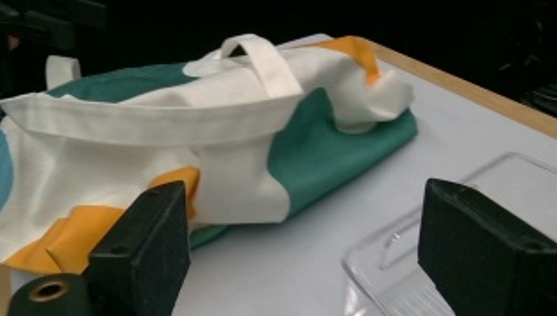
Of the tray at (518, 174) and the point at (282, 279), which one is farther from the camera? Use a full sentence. Measured from the camera, the farther of the point at (282, 279) and the tray at (518, 174) is the tray at (518, 174).
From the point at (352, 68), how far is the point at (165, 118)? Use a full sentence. The segment joining the point at (352, 68) and the point at (165, 118) has a length of 18.6cm.
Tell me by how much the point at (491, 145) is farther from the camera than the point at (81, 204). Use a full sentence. The extra depth of the point at (491, 145) over the point at (81, 204) is 15.0cm.
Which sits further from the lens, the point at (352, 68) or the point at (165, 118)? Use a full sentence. When the point at (165, 118) and the point at (352, 68) are compared by camera distance, the farther is the point at (352, 68).
